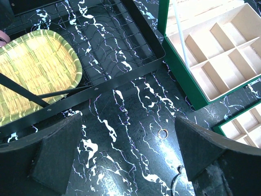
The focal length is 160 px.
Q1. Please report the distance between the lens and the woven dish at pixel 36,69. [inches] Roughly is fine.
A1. 13 inches

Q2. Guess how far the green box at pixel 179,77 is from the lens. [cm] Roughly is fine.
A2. 36 centimetres

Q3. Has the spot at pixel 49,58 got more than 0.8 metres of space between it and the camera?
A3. no

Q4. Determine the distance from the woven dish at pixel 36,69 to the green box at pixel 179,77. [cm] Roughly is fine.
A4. 32 centimetres

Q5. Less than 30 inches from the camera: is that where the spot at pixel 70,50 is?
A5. yes

